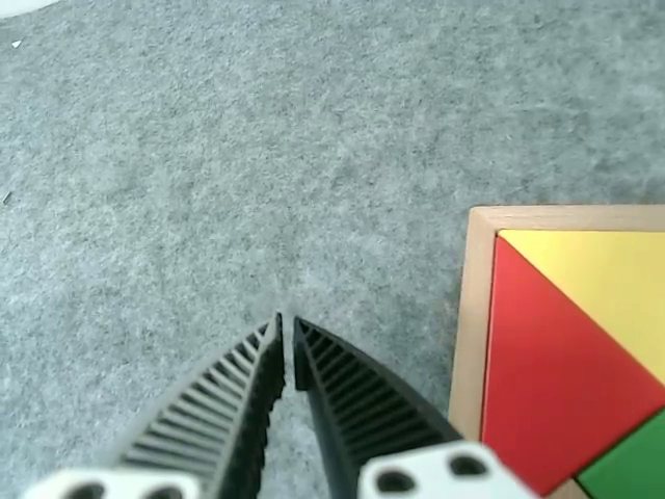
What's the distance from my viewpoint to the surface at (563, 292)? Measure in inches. 5.2in
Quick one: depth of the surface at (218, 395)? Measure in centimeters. 9.3cm
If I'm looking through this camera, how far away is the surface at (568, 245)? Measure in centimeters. 13.8cm
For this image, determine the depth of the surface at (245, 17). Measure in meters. 0.248m
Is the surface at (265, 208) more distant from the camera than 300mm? No
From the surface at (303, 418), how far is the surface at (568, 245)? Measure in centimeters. 9.9cm
